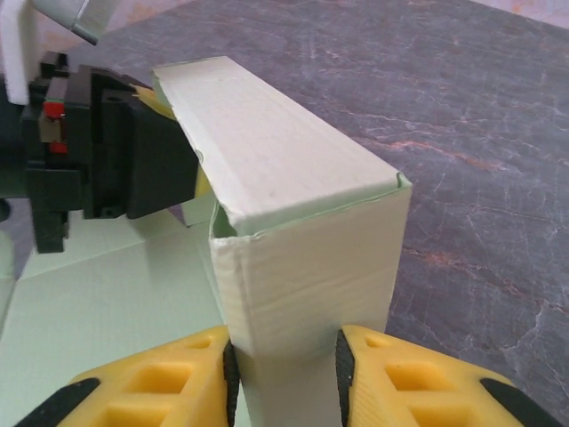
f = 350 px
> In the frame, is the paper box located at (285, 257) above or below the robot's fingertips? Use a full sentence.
The paper box located at (285, 257) appears above the robot's fingertips in the frame.
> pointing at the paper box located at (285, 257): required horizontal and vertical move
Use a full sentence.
The lateral and vertical move bringing the gripper in line with the paper box located at (285, 257) is 0.0 inches to the left and 1.3 inches up.
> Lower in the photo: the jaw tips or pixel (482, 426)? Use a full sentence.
In the photo, pixel (482, 426) appears lower than the jaw tips.
